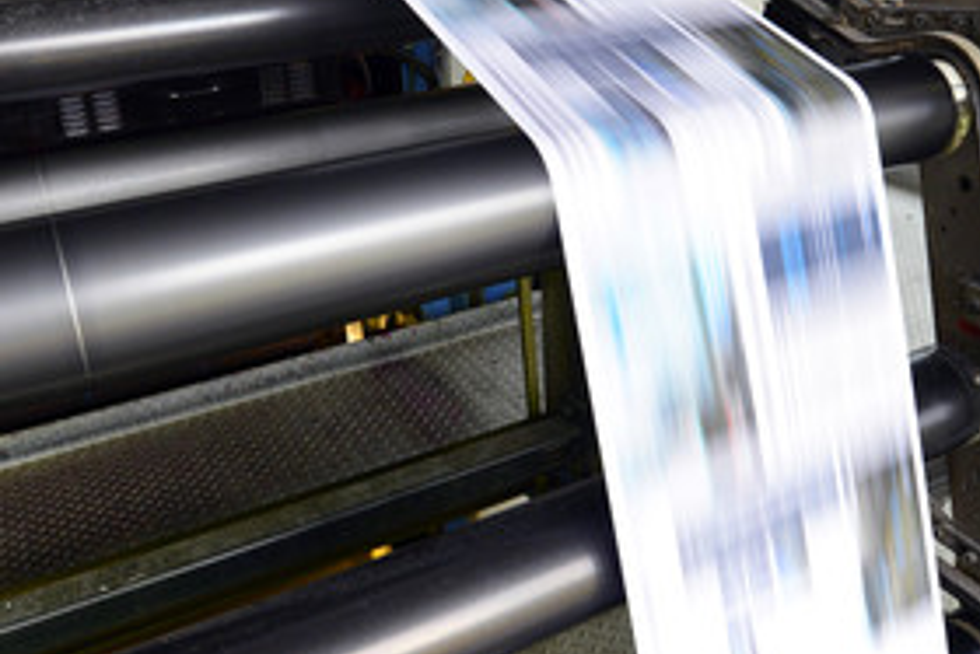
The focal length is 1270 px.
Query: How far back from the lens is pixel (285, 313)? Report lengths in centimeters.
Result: 126.7cm
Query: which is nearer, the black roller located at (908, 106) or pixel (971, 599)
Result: the black roller located at (908, 106)
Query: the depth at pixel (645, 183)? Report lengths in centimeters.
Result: 133.2cm
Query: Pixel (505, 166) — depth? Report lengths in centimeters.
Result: 134.6cm
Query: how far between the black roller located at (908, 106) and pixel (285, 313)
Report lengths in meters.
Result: 0.781m
